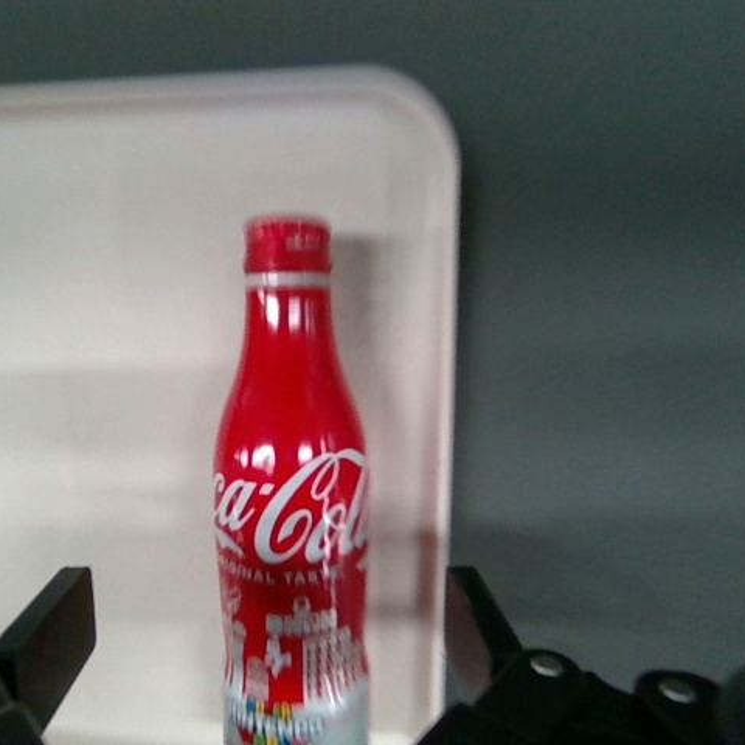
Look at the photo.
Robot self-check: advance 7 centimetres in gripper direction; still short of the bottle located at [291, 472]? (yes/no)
No
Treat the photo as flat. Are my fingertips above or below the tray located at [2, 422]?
Below
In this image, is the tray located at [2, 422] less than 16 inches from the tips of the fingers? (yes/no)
Yes
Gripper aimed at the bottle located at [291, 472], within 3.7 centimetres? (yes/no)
Yes
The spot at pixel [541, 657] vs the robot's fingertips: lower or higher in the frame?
Lower
